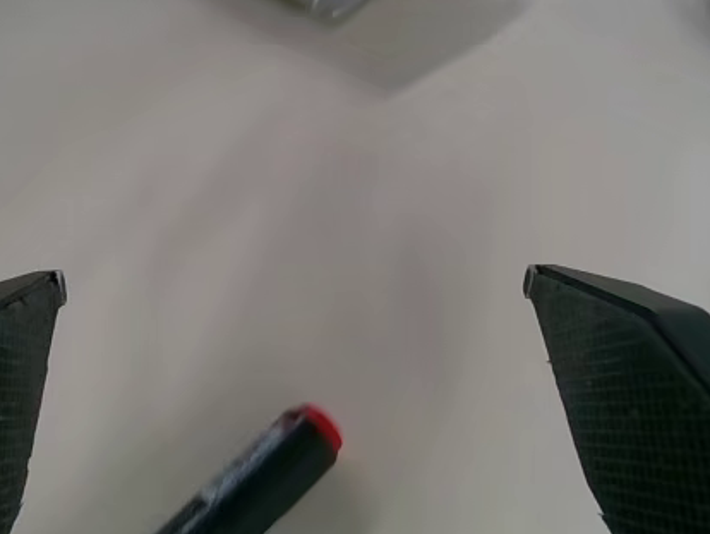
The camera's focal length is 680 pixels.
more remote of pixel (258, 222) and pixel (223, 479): pixel (258, 222)
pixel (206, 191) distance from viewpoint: 23.6 cm
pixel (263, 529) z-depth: 16.7 cm
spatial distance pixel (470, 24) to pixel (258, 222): 16.8 cm
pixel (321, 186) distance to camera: 24.8 cm
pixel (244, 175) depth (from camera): 24.4 cm
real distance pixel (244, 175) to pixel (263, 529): 12.5 cm
